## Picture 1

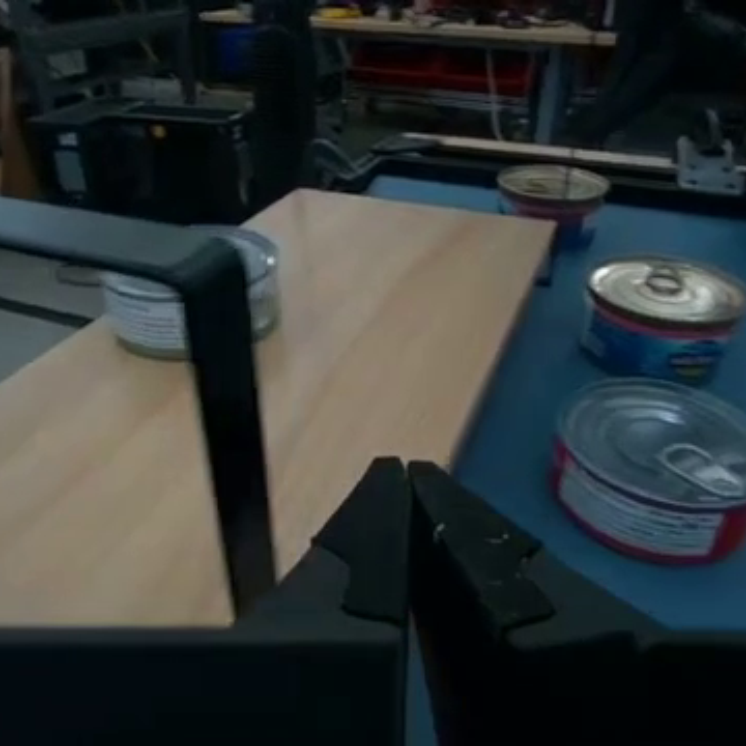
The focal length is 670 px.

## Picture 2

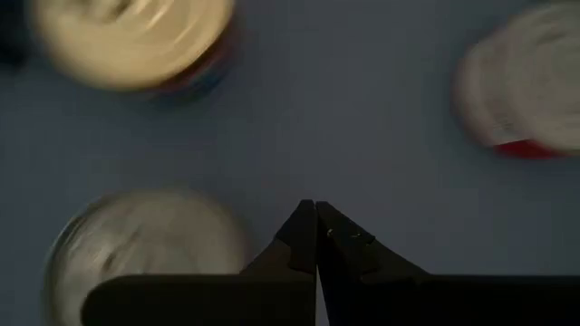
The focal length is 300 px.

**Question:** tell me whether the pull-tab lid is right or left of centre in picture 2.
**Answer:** left

